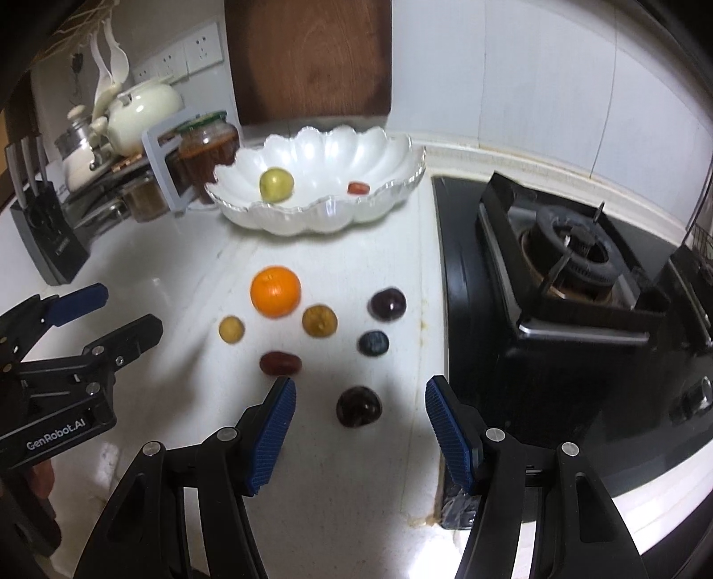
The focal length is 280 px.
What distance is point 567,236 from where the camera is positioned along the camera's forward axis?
22.8 centimetres

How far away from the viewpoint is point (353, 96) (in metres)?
0.333

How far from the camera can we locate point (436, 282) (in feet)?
0.829

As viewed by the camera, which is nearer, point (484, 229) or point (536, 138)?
point (484, 229)

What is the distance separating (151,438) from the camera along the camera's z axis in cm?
16.0

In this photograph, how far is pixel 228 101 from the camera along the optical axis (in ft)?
1.209

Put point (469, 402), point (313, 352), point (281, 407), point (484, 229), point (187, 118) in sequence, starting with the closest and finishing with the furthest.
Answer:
point (281, 407) < point (469, 402) < point (313, 352) < point (484, 229) < point (187, 118)

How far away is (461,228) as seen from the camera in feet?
0.994

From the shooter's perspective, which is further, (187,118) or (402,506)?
(187,118)

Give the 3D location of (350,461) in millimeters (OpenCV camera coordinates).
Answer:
(-7, 100, 158)

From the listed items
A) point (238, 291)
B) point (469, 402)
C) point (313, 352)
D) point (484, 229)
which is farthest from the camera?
point (484, 229)

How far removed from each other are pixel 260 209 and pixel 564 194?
20.42 inches

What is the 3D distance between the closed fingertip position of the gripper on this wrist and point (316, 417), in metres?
0.071

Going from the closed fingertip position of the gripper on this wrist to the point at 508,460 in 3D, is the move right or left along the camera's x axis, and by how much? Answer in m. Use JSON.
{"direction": "right", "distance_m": 0.040}

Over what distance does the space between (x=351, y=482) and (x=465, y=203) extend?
0.350 m

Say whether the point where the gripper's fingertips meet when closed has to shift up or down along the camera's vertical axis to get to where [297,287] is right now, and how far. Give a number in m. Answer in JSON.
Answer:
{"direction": "up", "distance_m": 0.052}

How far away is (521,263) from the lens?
198mm

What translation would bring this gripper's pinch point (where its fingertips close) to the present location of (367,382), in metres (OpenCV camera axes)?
(0.004, 0.019, 0.065)

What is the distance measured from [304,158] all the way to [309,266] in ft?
0.806

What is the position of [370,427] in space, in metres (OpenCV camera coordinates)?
(0.006, 0.082, 0.172)

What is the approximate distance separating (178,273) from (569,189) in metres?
0.662

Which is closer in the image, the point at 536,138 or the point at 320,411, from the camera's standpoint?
the point at 320,411

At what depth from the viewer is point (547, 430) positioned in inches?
5.97

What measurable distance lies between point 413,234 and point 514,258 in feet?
0.410

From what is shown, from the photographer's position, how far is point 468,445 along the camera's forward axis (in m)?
0.069

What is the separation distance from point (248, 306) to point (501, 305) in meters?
0.234

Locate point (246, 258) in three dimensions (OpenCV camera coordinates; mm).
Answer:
(-130, -55, 291)
